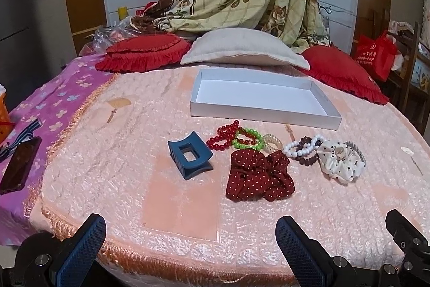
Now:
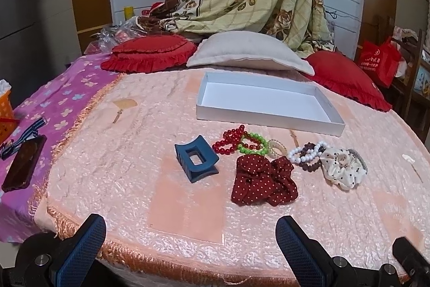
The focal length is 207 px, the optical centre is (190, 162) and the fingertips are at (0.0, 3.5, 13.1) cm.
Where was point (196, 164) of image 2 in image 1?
[189, 160]
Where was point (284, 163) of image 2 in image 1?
[280, 157]
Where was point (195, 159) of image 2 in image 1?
[189, 156]
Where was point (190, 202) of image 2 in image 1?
[184, 200]
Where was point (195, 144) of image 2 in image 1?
[189, 141]
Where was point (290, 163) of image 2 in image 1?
[286, 157]
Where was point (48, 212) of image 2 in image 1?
[42, 214]
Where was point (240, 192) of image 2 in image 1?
[235, 187]
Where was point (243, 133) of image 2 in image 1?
[238, 128]
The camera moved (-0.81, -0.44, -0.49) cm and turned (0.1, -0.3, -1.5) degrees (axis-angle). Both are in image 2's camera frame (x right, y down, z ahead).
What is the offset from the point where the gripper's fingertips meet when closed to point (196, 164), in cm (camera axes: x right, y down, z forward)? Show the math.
Same point in image 1: (189, 160)
Lens distortion: small
Without the rotation = (189, 160) rotated by (-0.1, 0.3, 1.5) degrees = (190, 160)
Shift in x = 190 - 196 = -6 px, too small to triangulate
Depth ~ 32.5 cm
Right of the camera = (x - centre x) * depth / focal length = (196 - 190) * 32.5 / 207 = 0.9 cm
Down from the camera = (y - centre y) * depth / focal length = (164 - 162) * 32.5 / 207 = 0.3 cm
From the fingertips = (right, down, depth) - fingertips = (0.9, 0.3, 32.5) - (0.0, 3.5, 13.1) = (0.9, -3.2, 19.4) cm
Between the fingers? no
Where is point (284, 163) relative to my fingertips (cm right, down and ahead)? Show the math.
Same point in image 1: (280, 157)
Lens distortion: small
Without the rotation = (280, 157) rotated by (-0.1, 0.3, 1.5) degrees = (281, 160)
Shift in x = 281 - 284 = -3 px, too small to triangulate
Depth ~ 28.5 cm
Right of the camera ~ 14.0 cm
Down from the camera ~ 0.1 cm
From the fingertips = (right, down, depth) - fingertips = (14.0, 0.1, 28.5) - (0.0, 3.5, 13.1) = (14.0, -3.4, 15.4) cm
Between the fingers? no
